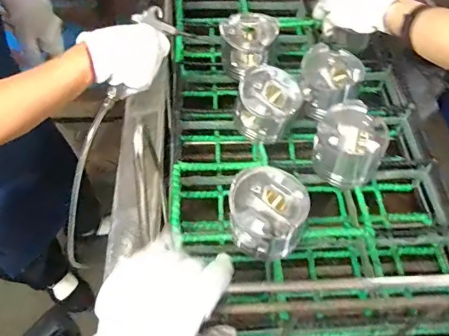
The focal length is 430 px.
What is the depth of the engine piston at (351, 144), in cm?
73.6
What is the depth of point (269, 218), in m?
0.595
